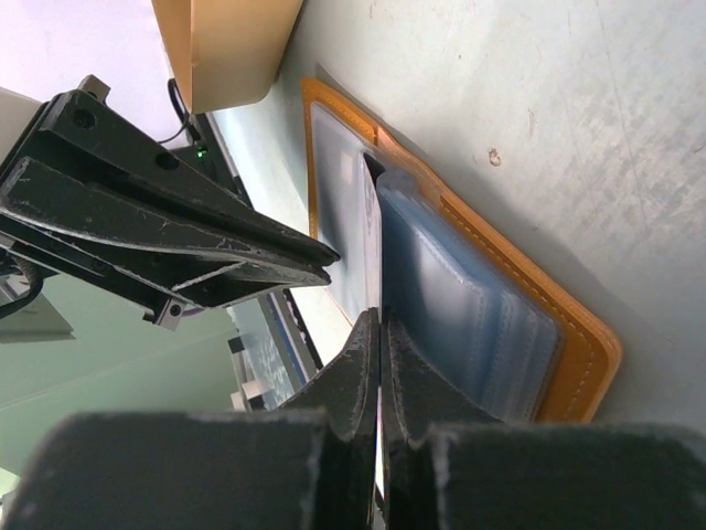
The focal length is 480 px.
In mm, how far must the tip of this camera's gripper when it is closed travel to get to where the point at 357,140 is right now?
60

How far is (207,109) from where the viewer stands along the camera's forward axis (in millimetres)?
240

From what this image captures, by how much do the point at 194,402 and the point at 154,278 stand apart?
190.1 centimetres

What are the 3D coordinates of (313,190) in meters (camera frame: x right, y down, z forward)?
(-0.017, -0.033, 0.214)

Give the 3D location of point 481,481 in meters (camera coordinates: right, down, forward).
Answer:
(0.008, 0.014, 0.030)

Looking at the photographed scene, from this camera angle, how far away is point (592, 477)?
2.9 cm

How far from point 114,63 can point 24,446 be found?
161.1cm

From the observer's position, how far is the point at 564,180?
0.089 meters

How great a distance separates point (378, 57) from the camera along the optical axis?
143mm

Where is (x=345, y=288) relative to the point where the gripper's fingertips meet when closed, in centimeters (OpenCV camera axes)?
(-1.2, -0.7, 6.1)

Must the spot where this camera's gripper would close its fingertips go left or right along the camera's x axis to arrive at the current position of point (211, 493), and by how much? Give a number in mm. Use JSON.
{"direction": "left", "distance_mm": 18}

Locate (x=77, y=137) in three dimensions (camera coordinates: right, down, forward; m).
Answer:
(-0.106, -0.049, 0.190)

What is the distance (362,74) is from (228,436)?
14.4 centimetres

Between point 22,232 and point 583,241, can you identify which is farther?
point 22,232

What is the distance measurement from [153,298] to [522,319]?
194 mm

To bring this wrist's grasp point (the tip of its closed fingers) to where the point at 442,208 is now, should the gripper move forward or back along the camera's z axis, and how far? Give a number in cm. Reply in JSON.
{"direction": "back", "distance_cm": 2.3}

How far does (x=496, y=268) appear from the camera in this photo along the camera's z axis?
4.34 inches

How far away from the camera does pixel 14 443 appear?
5.587ft

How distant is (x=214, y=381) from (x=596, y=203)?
199.9 cm

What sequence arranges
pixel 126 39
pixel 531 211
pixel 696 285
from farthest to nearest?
pixel 126 39 > pixel 531 211 > pixel 696 285

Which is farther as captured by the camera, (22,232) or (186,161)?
(186,161)

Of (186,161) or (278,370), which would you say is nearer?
(186,161)

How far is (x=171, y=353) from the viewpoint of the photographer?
1.744 metres

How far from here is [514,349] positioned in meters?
0.104

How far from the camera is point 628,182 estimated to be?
0.077m

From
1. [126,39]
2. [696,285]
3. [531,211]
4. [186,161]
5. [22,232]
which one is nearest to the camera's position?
[696,285]

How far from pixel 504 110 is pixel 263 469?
0.091 m
